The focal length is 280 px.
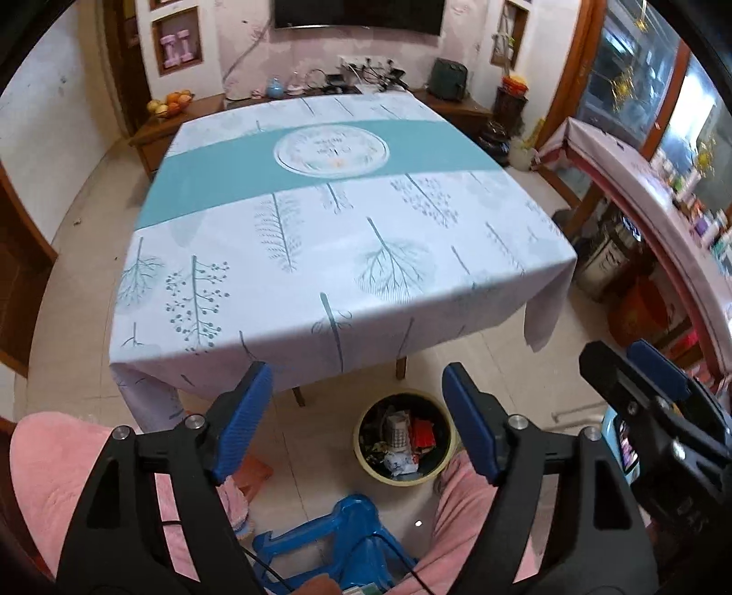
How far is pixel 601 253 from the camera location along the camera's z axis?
42.91 inches

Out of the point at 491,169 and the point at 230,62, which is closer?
the point at 491,169

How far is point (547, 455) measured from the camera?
0.066 m

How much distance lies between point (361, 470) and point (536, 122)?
2.633m

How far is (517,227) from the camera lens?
1.334ft

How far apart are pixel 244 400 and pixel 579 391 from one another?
141.4 cm

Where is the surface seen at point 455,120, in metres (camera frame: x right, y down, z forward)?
(0.668, -1.167, 1.633)

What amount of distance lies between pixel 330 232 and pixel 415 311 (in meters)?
0.150

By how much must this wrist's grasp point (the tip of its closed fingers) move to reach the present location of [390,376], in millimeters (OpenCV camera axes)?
(109, 277, 835)

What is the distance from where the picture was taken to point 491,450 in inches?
2.88

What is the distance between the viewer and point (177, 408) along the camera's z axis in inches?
13.54

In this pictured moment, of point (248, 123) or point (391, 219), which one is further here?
point (248, 123)

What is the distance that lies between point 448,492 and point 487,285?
20.97 inches

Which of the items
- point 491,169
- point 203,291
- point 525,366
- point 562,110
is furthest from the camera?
point 562,110

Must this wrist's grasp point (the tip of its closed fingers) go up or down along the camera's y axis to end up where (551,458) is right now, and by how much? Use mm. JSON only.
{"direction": "down", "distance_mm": 22}

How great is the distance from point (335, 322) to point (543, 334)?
470mm

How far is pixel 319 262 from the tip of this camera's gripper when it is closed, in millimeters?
226

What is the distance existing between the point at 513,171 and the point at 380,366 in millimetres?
1891

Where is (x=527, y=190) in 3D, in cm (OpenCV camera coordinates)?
(126.4, -73.6, 176.0)

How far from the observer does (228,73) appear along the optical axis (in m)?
1.286

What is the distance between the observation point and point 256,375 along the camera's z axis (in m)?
0.115

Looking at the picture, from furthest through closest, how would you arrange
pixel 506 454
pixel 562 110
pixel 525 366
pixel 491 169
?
1. pixel 562 110
2. pixel 525 366
3. pixel 491 169
4. pixel 506 454

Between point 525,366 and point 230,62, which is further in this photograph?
point 230,62

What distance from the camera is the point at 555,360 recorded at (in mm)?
1018

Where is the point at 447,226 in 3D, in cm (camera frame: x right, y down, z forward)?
(12.8, -8.9, 39.0)

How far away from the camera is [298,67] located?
1413mm

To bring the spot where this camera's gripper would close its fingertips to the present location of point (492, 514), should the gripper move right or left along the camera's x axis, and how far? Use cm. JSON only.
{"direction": "right", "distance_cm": 3.4}
